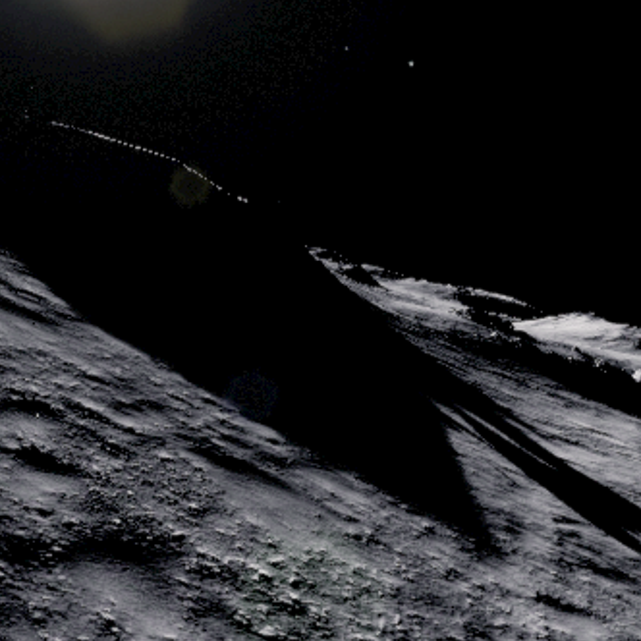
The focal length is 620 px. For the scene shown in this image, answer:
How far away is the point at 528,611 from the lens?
7.13 metres

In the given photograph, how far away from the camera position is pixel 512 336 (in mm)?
50366

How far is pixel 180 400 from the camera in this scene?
26.9 ft

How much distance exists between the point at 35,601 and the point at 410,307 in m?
47.6

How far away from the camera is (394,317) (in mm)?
41388

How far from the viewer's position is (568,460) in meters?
17.5

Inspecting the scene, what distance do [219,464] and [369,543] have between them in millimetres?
1770

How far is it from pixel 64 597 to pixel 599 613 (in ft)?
21.1

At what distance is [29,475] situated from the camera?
4812 mm

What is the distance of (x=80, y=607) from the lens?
380cm

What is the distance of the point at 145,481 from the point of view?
5.68 m

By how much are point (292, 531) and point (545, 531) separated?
5.51 metres

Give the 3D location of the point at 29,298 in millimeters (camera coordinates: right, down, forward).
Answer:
(-4650, -342, 9225)

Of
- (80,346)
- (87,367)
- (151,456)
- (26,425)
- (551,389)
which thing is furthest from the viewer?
(551,389)

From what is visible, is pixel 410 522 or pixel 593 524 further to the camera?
pixel 593 524

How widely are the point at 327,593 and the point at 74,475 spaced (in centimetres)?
236

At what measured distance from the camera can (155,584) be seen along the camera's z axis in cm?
439

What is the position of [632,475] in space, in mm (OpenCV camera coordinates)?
(8195, 4128, 18831)

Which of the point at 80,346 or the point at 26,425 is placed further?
the point at 80,346

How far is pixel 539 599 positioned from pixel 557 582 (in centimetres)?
90

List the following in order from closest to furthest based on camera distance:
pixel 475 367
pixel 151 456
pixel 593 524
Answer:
pixel 151 456, pixel 593 524, pixel 475 367

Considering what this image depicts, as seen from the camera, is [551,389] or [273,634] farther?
[551,389]

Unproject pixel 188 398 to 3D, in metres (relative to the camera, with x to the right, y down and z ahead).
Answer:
(-1.86, 1.07, 8.40)
